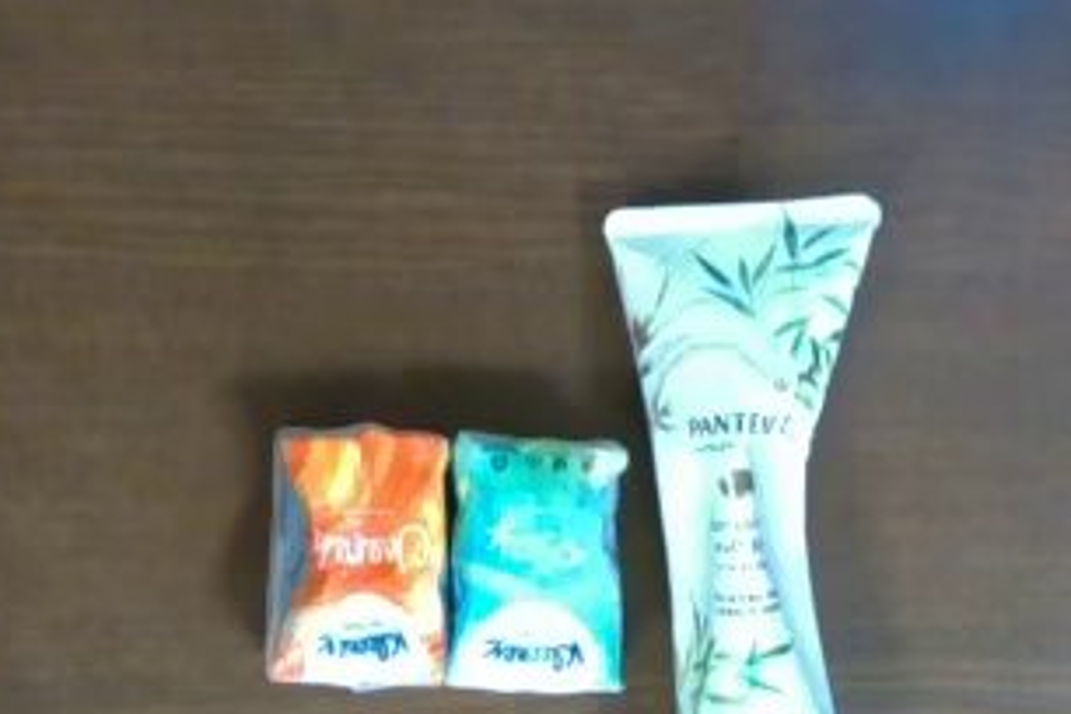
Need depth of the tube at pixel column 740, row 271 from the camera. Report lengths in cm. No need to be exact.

32 cm from the camera.

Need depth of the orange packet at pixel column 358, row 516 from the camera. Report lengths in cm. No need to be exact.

33 cm from the camera.

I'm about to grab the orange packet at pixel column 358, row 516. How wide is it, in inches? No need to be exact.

About 2 in, judging by the image.

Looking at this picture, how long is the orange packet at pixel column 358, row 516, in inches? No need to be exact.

close to 3 in

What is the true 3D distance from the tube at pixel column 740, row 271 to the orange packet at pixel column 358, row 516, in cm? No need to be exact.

approx 13 cm

